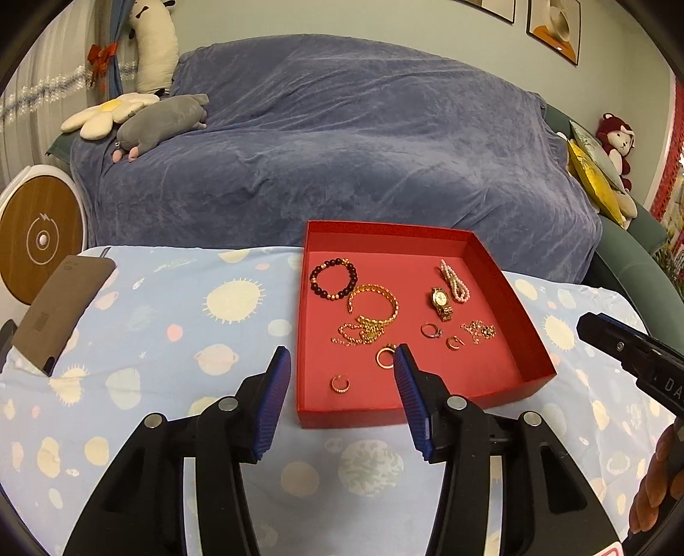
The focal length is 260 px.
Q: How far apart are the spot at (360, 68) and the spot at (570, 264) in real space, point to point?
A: Around 120.0 centimetres.
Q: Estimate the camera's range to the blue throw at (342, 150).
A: About 71.2 centimetres from the camera.
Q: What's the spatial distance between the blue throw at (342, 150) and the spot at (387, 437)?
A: 74.4 centimetres or so.
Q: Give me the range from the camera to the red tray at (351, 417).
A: I'd say 17.4 centimetres.
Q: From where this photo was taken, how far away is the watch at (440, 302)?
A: The watch at (440, 302) sits about 29.6 centimetres away.
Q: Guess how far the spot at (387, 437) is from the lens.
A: It's about 19.3 centimetres away.
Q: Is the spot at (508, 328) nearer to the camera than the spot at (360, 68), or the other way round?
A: I'd say the spot at (508, 328).
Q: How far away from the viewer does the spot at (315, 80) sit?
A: Roughly 84.1 centimetres from the viewpoint.
